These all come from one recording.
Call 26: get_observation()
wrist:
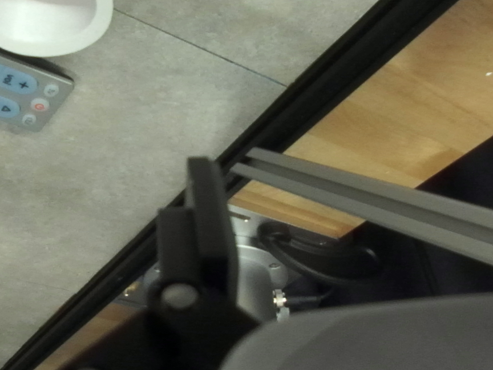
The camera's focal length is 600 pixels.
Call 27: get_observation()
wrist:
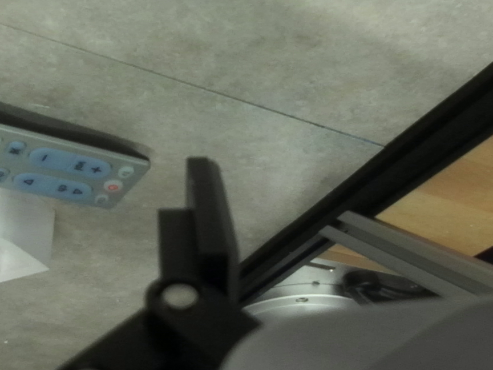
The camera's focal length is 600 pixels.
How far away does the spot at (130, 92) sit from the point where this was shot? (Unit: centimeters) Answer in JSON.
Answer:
{"value_cm": 28.7}
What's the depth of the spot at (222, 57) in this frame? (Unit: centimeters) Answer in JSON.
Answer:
{"value_cm": 27.5}
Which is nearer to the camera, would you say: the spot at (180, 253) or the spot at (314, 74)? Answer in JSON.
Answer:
{"value": "spot at (180, 253)"}
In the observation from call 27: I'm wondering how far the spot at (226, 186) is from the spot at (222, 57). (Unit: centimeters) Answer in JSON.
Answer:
{"value_cm": 10.3}
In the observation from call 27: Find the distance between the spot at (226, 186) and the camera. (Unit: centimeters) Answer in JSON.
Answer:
{"value_cm": 36.1}
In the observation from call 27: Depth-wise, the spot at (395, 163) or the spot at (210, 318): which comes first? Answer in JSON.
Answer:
{"value": "spot at (210, 318)"}
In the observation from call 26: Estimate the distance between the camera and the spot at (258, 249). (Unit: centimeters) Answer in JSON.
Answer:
{"value_cm": 53.2}
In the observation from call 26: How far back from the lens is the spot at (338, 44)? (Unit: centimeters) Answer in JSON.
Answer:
{"value_cm": 35.0}
